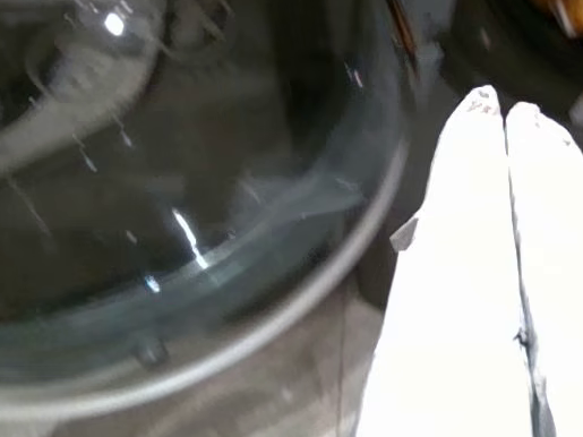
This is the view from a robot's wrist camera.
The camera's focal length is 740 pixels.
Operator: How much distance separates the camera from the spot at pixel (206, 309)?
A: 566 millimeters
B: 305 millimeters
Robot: A
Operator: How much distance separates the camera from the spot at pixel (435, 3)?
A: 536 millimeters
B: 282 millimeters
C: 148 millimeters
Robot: A
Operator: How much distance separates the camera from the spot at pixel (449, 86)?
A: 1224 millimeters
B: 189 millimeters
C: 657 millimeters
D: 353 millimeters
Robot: C
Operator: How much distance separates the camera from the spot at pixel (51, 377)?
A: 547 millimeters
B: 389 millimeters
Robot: A
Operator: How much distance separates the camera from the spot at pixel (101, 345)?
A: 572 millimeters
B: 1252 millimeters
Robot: A
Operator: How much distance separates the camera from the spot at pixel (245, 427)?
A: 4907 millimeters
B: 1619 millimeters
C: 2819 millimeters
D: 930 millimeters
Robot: D
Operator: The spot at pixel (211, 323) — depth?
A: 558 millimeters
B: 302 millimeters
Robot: A
